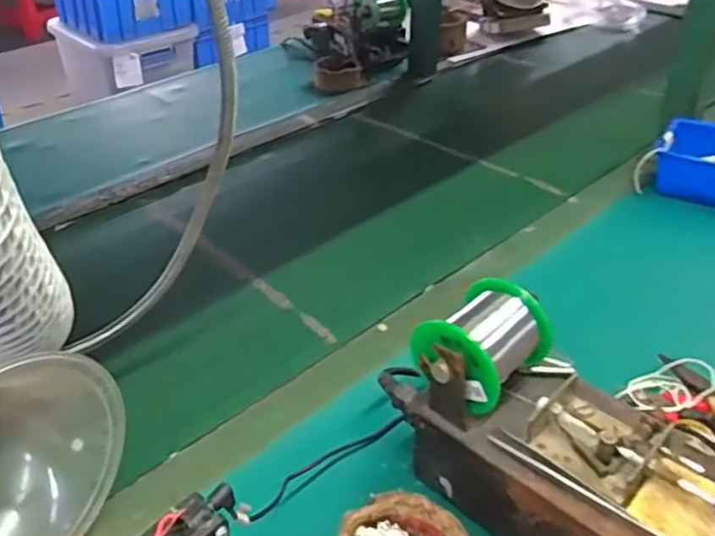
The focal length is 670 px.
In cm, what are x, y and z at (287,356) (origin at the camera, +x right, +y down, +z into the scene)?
(-7.2, 8.5, 68.3)

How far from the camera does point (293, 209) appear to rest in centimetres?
89.6

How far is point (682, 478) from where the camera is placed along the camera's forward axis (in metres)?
0.472

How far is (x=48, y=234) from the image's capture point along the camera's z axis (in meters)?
0.830

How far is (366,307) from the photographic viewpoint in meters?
0.871

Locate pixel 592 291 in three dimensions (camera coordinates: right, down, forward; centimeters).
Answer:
(35.6, 2.9, 114.3)

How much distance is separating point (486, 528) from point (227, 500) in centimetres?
21.4

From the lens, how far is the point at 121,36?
2568 millimetres

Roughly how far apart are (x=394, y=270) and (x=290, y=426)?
32.7 centimetres

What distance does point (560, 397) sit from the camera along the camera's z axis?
52.7cm

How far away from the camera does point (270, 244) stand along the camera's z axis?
87.0cm

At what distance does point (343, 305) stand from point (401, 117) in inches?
24.60

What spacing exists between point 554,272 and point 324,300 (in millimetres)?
430

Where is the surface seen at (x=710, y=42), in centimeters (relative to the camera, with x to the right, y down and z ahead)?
(47.5, -31.3, 98.1)

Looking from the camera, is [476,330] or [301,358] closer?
[476,330]

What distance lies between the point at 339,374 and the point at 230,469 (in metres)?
0.134

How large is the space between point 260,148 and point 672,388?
0.644 m

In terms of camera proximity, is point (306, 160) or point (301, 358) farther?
point (306, 160)

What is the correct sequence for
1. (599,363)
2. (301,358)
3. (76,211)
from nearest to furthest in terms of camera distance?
(301,358) → (76,211) → (599,363)

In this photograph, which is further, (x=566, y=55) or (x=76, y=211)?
(x=566, y=55)

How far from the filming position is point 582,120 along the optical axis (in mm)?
1155

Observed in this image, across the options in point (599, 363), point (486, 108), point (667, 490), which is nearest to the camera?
point (667, 490)

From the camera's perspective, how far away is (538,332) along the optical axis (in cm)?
52.5
